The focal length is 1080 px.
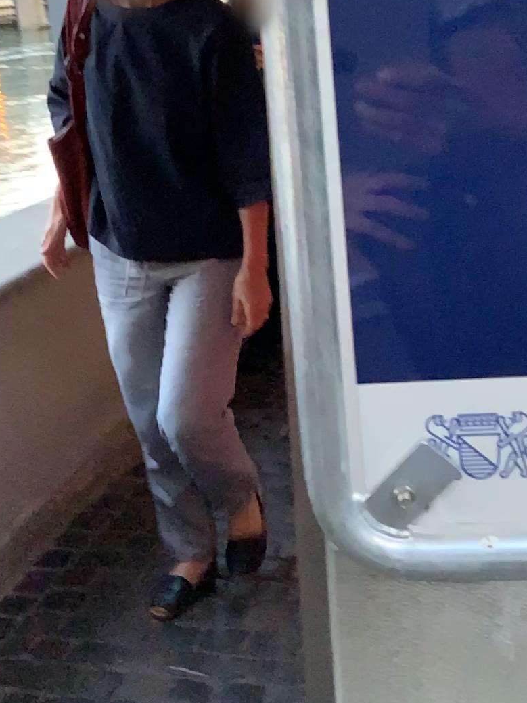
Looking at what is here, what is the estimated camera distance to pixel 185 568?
2.49 metres

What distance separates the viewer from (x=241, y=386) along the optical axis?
232cm

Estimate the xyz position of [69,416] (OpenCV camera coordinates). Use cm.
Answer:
(-51, 17, 292)

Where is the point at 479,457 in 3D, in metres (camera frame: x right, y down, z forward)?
(0.12, 0.06, 0.62)

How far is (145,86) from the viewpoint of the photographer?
6.93ft

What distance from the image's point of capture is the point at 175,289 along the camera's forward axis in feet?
7.37

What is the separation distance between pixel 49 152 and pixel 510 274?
196cm

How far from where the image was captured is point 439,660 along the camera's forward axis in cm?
133

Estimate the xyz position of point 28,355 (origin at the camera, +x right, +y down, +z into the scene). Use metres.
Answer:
(-0.57, 0.01, 2.70)

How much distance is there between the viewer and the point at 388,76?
552mm

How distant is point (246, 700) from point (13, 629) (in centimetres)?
61

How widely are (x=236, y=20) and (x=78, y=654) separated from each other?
1.36 m

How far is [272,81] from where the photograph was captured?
1.08 m

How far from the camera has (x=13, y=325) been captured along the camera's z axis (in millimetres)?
2624

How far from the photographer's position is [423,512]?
64 centimetres
